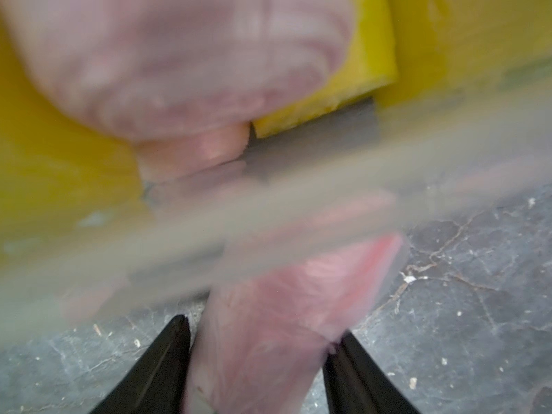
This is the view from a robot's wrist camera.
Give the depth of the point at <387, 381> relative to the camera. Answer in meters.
0.066

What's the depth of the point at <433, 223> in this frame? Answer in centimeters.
12.2

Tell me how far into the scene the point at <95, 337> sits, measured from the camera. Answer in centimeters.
11.7

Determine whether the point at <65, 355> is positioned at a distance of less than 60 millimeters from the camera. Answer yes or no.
No.

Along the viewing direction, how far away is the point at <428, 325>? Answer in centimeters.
13.1

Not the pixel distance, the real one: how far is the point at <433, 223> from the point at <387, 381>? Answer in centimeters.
8.2

